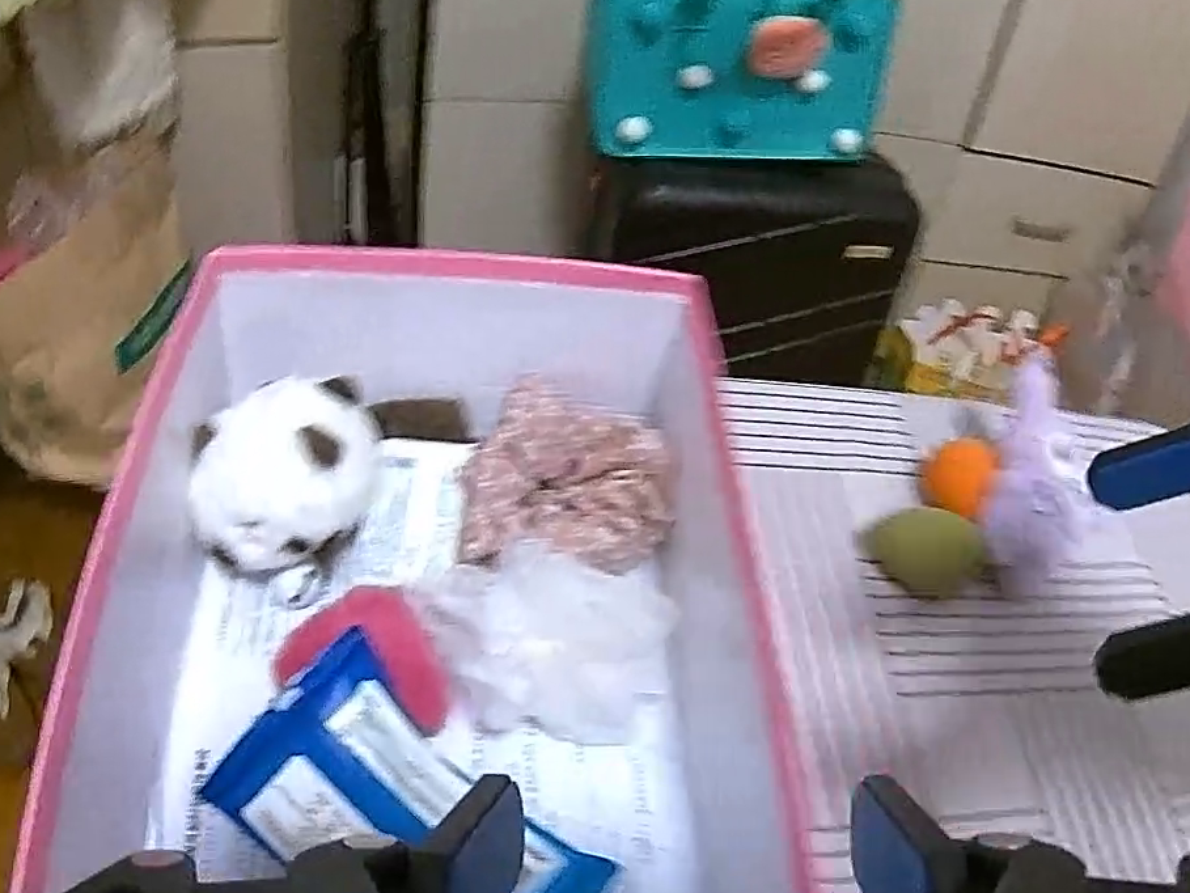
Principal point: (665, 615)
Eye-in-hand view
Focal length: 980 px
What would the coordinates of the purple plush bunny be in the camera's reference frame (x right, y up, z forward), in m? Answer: (0.172, 0.033, 0.437)
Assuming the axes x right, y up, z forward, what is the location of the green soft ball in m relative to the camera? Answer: (0.115, 0.010, 0.428)
